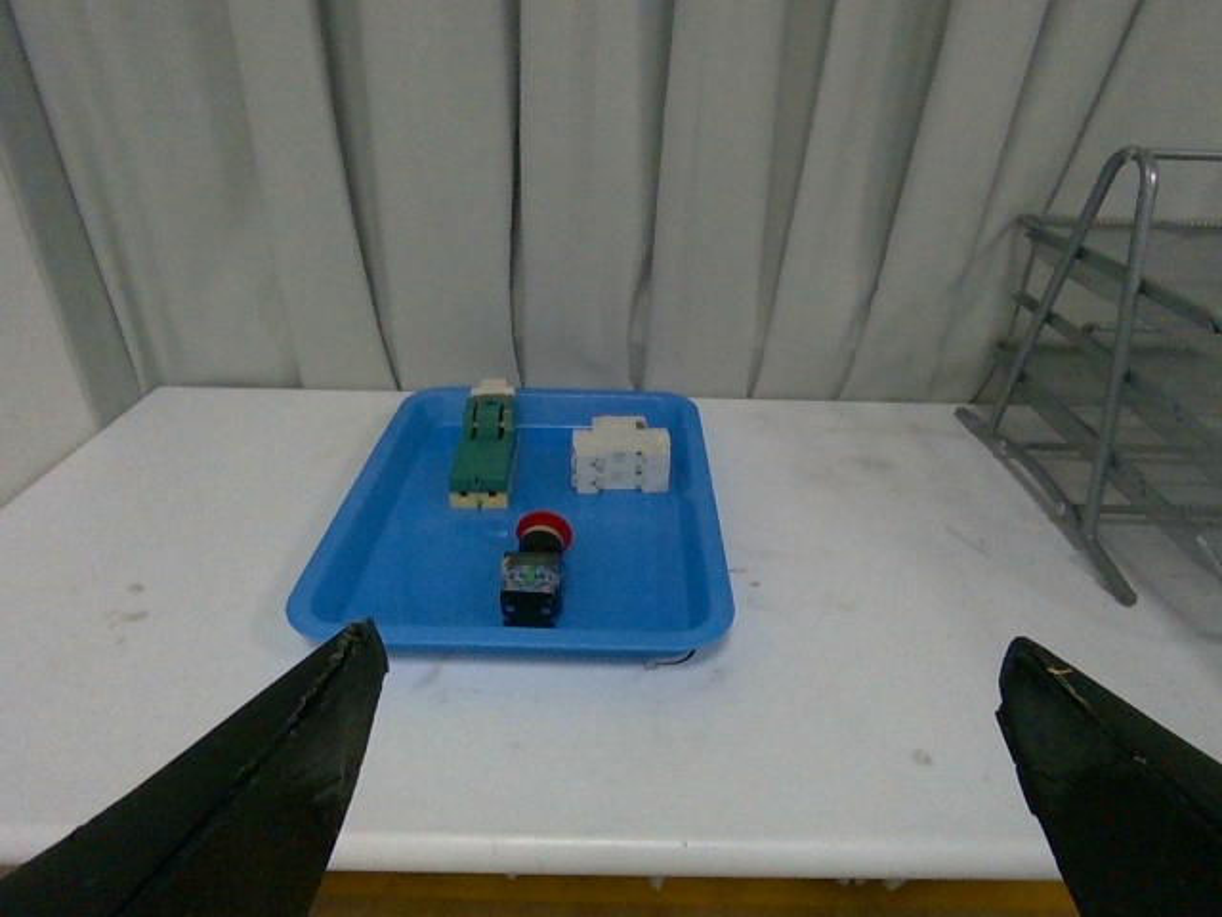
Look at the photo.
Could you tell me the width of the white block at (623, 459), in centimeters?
7.8 cm
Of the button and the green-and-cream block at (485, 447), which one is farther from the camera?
the green-and-cream block
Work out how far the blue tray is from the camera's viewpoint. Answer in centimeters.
52.5 cm
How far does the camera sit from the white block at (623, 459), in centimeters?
60.4 cm
